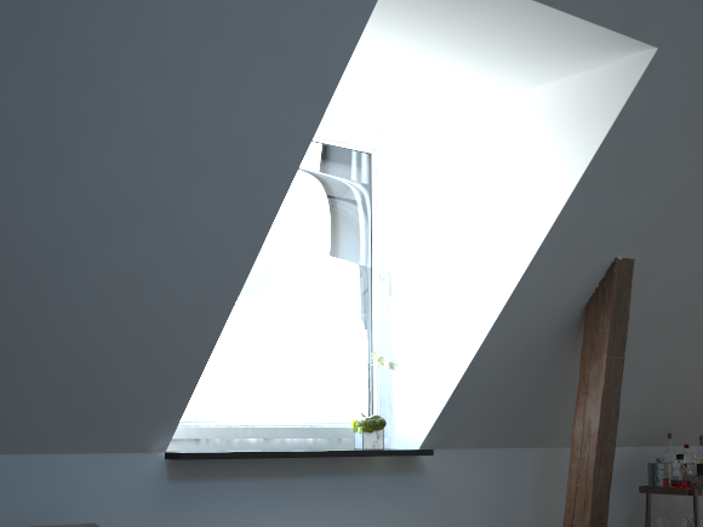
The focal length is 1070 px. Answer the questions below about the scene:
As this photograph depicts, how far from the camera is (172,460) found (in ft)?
14.2

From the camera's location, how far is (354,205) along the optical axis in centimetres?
1108

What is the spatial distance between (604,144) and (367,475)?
184 cm

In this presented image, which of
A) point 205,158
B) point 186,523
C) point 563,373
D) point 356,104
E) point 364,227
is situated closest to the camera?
point 205,158

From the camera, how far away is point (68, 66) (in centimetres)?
314

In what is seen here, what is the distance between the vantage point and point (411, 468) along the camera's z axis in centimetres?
521

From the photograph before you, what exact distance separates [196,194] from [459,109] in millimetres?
1987

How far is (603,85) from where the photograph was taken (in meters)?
4.65

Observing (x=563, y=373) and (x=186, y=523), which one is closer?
(x=186, y=523)

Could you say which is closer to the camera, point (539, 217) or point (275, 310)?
point (539, 217)

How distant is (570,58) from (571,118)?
29 centimetres

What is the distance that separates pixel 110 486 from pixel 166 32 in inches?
72.7

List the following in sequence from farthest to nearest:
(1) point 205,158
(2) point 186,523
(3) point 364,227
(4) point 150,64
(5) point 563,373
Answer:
(3) point 364,227
(5) point 563,373
(2) point 186,523
(1) point 205,158
(4) point 150,64

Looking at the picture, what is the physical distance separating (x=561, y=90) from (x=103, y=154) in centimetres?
227

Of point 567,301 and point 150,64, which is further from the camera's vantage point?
point 567,301

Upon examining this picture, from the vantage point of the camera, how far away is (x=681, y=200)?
5.18 meters

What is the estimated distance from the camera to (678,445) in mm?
6705

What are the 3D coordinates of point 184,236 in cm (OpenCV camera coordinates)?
(-58, -9, 373)

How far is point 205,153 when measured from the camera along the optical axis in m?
3.58

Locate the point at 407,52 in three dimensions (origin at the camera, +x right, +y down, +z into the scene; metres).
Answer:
(0.23, -0.87, 4.47)

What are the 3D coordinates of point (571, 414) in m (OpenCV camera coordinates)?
(1.18, 0.82, 5.82)

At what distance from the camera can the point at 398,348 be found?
5.43 metres

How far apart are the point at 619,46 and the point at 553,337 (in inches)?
59.4
